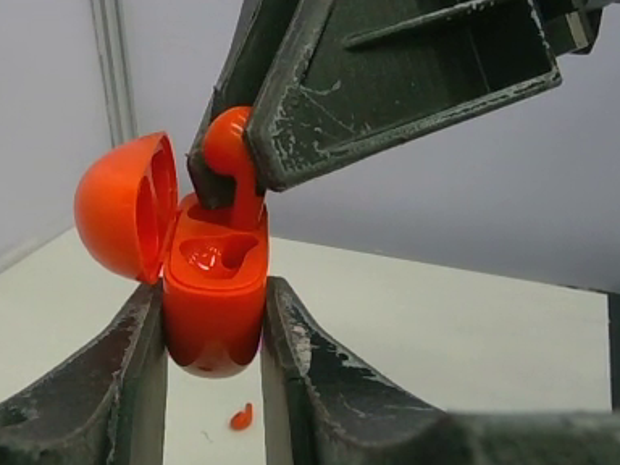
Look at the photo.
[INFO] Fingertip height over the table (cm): 32.1
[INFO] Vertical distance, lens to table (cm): 40.0
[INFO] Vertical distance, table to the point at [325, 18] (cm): 38.0
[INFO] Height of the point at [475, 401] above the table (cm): 0.0
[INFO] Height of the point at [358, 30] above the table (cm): 37.7
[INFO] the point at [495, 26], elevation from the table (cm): 37.3
